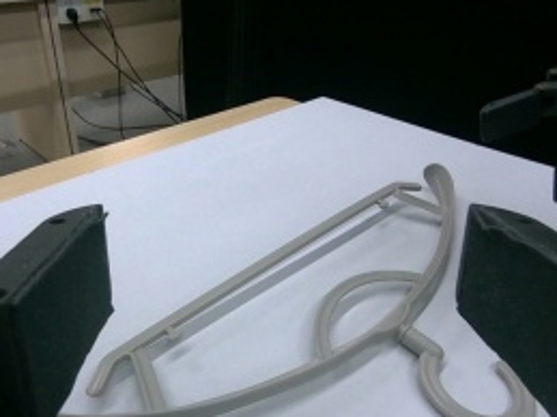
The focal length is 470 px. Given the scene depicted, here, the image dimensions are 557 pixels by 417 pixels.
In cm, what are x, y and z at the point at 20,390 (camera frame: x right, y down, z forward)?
(-3.8, 2.7, 6.6)

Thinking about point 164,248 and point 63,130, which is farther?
point 63,130

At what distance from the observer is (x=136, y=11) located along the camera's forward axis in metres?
1.72

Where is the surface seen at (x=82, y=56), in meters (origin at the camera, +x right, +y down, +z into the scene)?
(-0.717, -0.555, 1.647)

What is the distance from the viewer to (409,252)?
1.325ft

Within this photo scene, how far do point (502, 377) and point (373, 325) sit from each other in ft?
0.27

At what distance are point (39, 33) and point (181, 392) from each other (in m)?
1.61

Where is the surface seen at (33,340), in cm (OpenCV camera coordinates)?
(-3.6, 2.0, 6.7)

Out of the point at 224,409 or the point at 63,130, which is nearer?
the point at 224,409

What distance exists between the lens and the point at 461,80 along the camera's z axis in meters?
1.06

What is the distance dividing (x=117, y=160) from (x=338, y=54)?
2.918 ft

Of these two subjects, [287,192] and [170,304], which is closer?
[170,304]

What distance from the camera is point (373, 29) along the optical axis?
118.5 centimetres

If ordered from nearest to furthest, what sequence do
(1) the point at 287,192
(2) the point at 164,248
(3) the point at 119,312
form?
(3) the point at 119,312 < (2) the point at 164,248 < (1) the point at 287,192

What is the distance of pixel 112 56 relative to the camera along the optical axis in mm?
1721

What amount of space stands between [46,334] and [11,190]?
48.8 centimetres

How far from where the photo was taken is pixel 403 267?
386 mm

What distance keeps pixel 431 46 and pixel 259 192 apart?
0.80m

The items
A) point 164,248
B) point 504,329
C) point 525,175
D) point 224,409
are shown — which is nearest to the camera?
point 504,329

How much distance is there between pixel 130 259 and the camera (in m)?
0.37

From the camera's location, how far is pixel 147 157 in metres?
0.53

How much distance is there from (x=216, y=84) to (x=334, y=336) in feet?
4.69

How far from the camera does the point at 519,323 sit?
0.279ft
